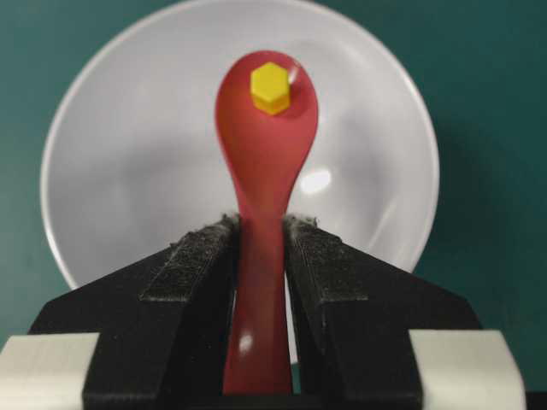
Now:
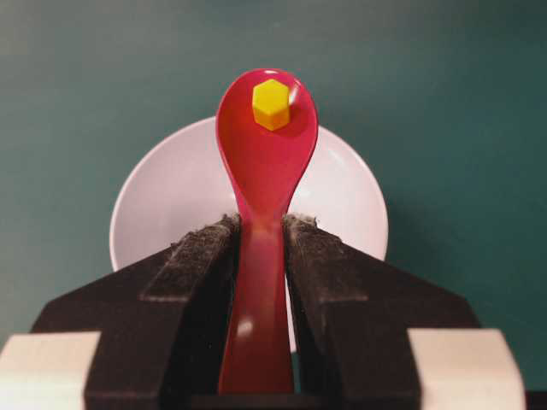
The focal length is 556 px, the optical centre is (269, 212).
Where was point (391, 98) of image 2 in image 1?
out of view
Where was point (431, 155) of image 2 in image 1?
[490, 50]
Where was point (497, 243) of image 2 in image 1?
out of view
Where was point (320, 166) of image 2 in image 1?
[339, 78]
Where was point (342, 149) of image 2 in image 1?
[374, 53]
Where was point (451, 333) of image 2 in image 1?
on the gripper
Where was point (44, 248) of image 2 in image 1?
out of view
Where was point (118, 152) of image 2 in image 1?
[57, 62]
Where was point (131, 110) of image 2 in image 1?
out of view
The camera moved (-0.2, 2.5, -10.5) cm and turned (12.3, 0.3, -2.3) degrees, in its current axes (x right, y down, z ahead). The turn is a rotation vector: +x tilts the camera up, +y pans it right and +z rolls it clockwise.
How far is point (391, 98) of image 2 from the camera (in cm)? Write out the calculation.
Same point in image 1: out of view, so can't triangulate
Depth by eye ≈ 44.2 cm
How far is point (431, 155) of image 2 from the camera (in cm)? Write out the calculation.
Same point in image 1: (490, 50)
Lens distortion: small
With the camera's turn undone = (490, 50) rotated by (-12.3, -0.3, 2.3) degrees = (482, 182)
Disparity in x = 482 − 431 = 51 px
Pixels from centre = 482 − 269 = 213 px
Depth = (focal length × move right − pixels from centre × move ahead) ÷ disparity = (556 × (-0.2) − 213 × (-10.5)) ÷ 51 = (-111.2 − (-2236.5)) ÷ 51 = 2125.3 ÷ 51 = 41.7 cm
